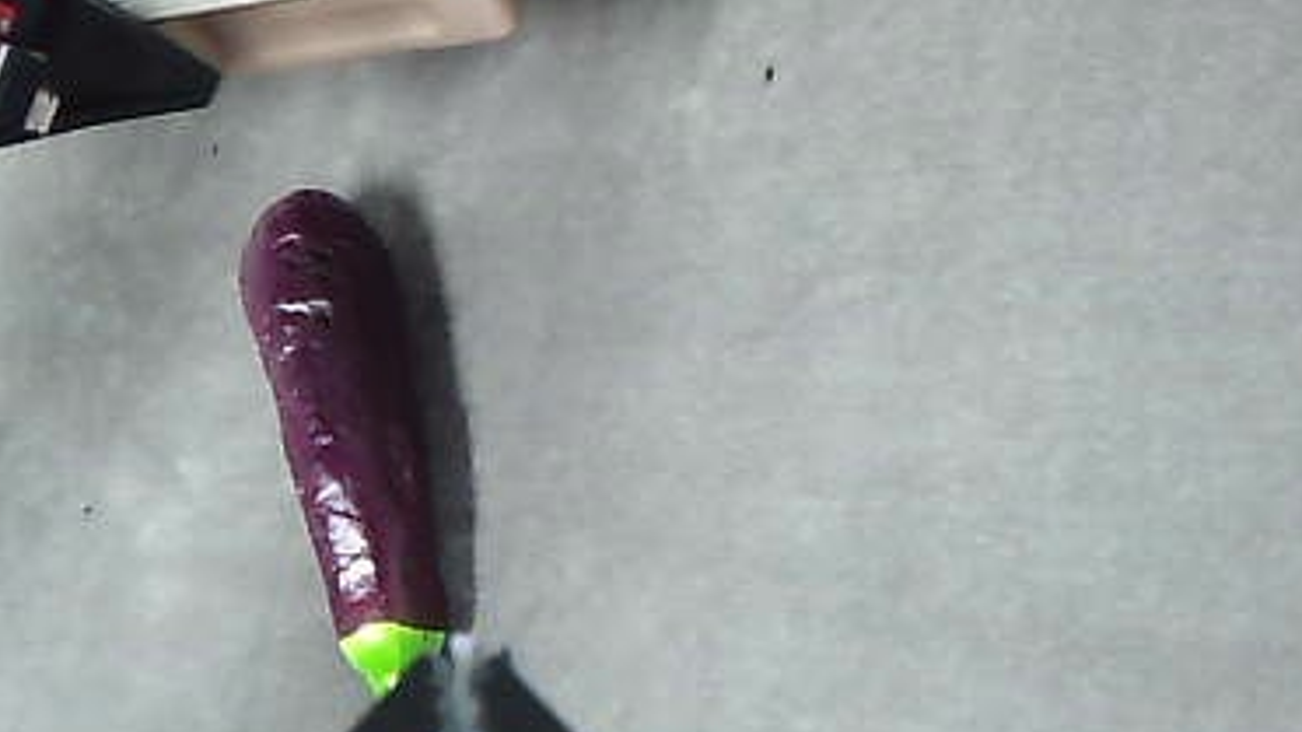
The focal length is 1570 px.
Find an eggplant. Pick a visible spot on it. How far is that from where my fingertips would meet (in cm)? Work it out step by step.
Where the fingertips would meet: at (471, 689), depth ≈ 13.4 cm
Eggplant: at (323, 309), depth ≈ 46.2 cm
Forward = object depth - fingertip depth = 46.2 - 13.4 = 32.8 cm
Right of the fingertips ≈ -4.4 cm
Down from the fingertips ≈ -4.8 cm
Total distance = √(forward² + right² + down²) = √(32.8² + (-4.4)² + (-4.8)²) = 33.4 cm
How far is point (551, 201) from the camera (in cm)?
47.0
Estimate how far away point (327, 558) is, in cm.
44.7
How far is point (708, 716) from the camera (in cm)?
39.7
